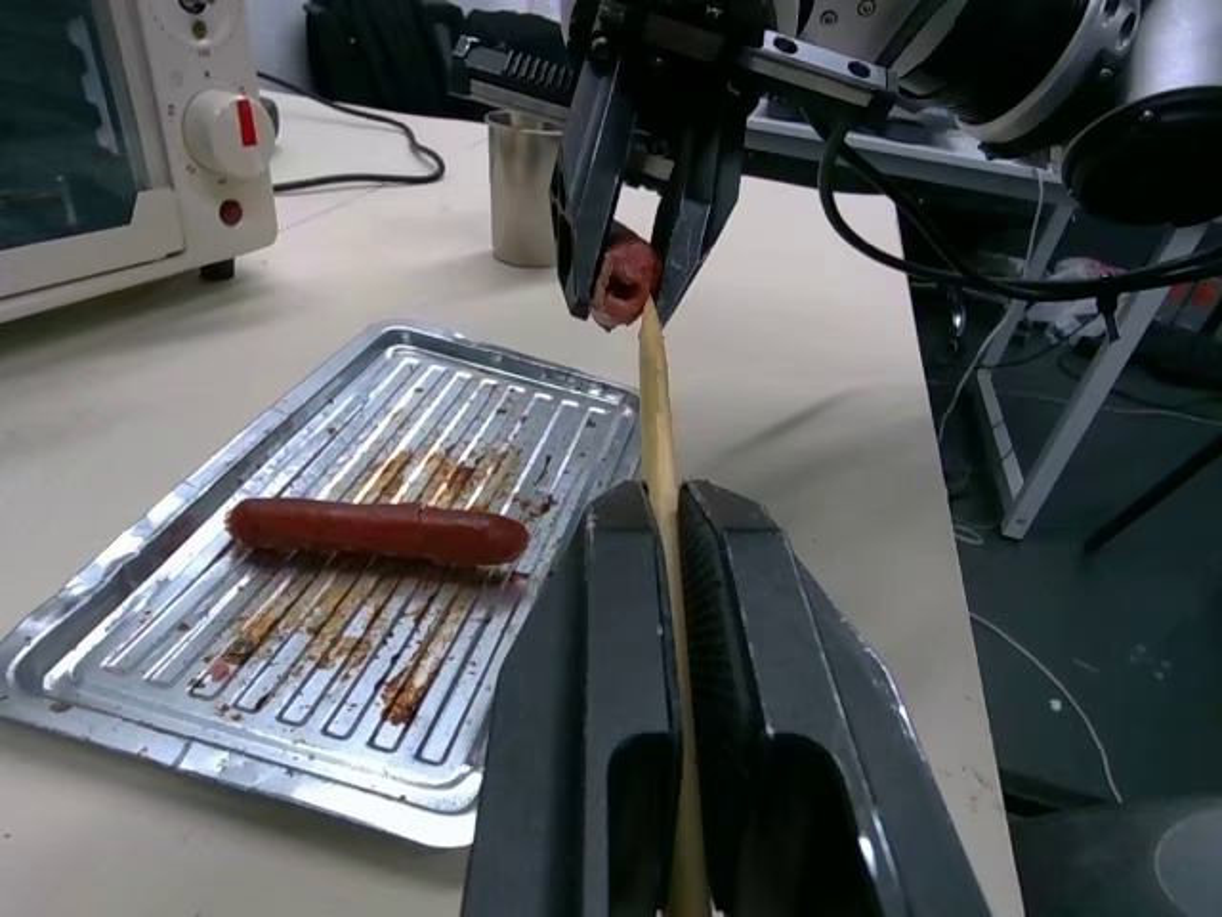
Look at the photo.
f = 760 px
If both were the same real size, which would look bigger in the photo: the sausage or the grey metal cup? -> the sausage
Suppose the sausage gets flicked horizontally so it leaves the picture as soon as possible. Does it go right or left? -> left
